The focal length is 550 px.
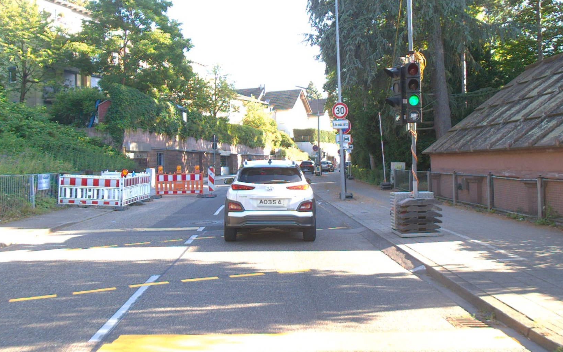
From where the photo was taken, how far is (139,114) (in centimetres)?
3759

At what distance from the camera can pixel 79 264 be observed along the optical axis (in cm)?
893

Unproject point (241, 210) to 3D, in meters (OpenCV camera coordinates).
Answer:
(-0.74, 0.61, 10.14)

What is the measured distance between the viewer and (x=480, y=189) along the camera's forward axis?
18298mm

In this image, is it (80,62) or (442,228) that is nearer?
(442,228)

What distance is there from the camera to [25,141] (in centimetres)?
2755

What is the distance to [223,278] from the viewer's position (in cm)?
743

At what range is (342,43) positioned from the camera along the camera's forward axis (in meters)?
23.3

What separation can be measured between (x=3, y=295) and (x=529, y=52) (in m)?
41.8

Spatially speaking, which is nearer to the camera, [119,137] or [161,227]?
[161,227]

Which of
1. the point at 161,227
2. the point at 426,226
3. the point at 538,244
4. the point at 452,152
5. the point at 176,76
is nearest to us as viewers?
the point at 538,244

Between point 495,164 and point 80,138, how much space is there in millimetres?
25179

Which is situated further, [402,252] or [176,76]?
[176,76]

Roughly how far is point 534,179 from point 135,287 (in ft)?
29.8

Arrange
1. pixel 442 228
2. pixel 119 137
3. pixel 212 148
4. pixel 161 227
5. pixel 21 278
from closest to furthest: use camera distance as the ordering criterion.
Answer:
1. pixel 21 278
2. pixel 442 228
3. pixel 161 227
4. pixel 119 137
5. pixel 212 148

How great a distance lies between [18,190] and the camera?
16930 millimetres

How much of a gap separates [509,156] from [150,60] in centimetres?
3092

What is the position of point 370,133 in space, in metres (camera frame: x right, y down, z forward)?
(4.82, -2.18, 30.10)

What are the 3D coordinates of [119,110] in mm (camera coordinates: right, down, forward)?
(-10552, -4071, 35787)

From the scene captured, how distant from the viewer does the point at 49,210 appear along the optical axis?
17091 mm

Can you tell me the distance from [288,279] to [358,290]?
104cm

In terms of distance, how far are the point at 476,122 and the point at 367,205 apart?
574 cm

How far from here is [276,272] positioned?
8.04 metres
